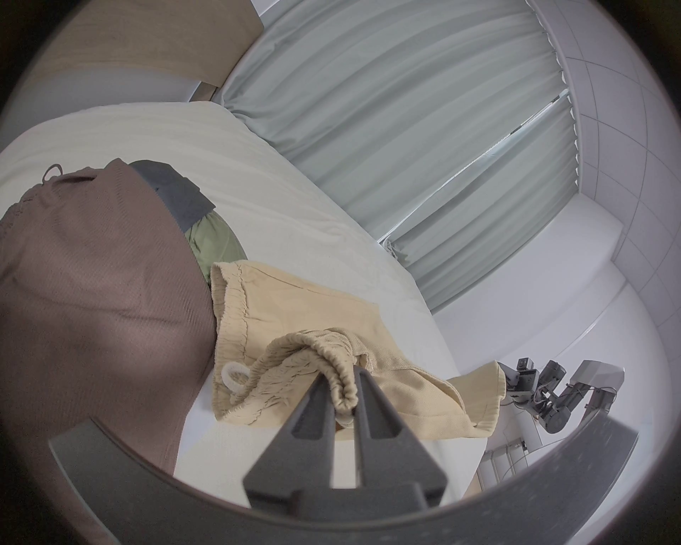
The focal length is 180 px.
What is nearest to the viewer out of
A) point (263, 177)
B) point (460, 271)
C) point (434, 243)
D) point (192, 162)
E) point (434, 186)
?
point (192, 162)

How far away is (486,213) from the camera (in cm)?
131.2

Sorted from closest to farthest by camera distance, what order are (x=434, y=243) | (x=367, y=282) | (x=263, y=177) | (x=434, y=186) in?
(x=263, y=177) → (x=367, y=282) → (x=434, y=186) → (x=434, y=243)

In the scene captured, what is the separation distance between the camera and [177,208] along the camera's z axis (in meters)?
0.173

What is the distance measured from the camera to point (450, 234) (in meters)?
1.423

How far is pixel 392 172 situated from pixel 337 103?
0.531 m

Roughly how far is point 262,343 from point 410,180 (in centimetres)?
128.6

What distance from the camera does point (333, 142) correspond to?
92.2 cm

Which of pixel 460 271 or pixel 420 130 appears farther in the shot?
pixel 460 271

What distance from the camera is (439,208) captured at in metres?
1.253

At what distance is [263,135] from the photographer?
80.4 cm

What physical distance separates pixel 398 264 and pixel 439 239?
1.423 ft

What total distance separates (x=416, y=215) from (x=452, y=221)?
0.334 meters

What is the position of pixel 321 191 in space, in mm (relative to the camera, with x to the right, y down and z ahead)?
(-111, -482, 1041)

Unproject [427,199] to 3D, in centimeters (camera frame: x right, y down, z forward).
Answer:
(63.2, -53.2, 121.0)

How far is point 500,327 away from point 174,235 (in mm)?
2551

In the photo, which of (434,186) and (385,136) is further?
(434,186)

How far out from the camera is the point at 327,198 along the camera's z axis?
1.056 meters

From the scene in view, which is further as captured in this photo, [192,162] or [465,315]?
[465,315]

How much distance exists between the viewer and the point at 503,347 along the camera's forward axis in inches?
61.05

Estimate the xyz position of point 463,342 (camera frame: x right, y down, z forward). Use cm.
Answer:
(144.2, 82.1, 182.7)

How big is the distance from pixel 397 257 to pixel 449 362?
0.933 meters

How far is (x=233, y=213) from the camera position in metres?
0.323
